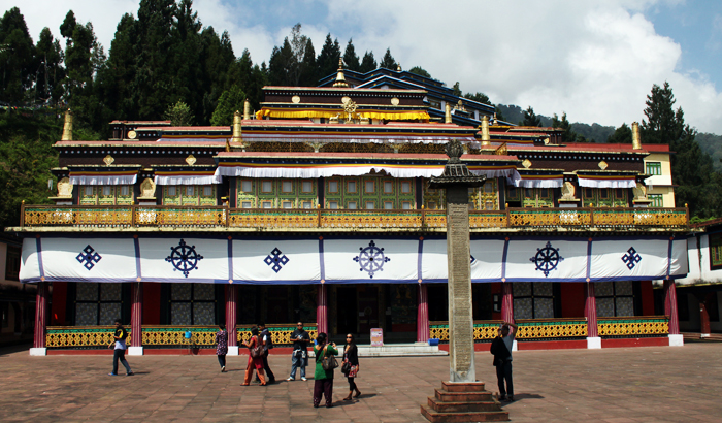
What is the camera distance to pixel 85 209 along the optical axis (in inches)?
968

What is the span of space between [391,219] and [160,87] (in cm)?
4250

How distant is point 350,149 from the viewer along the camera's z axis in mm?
30297

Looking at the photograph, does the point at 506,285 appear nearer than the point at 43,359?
No

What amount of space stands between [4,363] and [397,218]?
53.5 feet

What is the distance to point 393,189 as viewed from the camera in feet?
92.6

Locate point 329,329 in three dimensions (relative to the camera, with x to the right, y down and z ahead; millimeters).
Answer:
(-1539, 5778, 27875)

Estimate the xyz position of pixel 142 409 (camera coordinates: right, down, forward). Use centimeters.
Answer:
(-492, 446, 1286)

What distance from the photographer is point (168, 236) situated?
2470cm

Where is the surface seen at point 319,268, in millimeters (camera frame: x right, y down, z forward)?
(-1834, 2513, 25016)

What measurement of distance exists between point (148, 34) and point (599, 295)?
2301 inches

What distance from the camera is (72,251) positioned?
24.3 metres

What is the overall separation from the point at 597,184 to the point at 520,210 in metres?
7.73

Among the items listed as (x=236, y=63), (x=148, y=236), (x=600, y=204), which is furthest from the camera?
(x=236, y=63)

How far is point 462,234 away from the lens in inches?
525

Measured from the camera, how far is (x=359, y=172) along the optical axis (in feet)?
88.8

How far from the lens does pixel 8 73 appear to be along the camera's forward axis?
77.0 meters

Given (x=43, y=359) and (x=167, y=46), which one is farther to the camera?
(x=167, y=46)

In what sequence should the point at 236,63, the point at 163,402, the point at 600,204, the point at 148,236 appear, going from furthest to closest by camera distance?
the point at 236,63 → the point at 600,204 → the point at 148,236 → the point at 163,402

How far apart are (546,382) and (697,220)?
48032 mm

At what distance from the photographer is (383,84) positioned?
64.9 meters

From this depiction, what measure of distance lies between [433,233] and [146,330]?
13.1 meters

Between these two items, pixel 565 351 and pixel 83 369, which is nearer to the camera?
pixel 83 369
